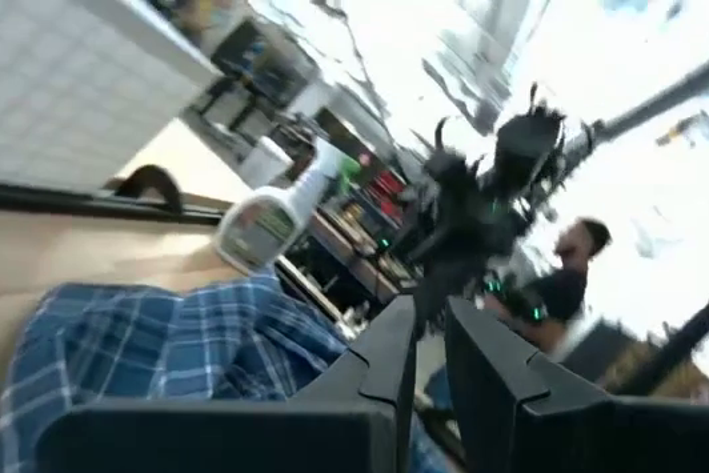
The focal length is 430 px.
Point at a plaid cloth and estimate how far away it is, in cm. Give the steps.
Position in the image: (224, 341)
Edge pixels: (2, 397), (298, 302)
Span in pixels = √((298 − 2)² + (397 − 302)²) = 311 px
Real span ≈ 22.3 cm
Depth = focal length × real span / span in pixels = 430 × 22.3 / 311 = 30.8 cm
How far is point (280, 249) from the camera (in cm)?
70.6
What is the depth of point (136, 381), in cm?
28.1
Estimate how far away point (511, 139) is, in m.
0.480
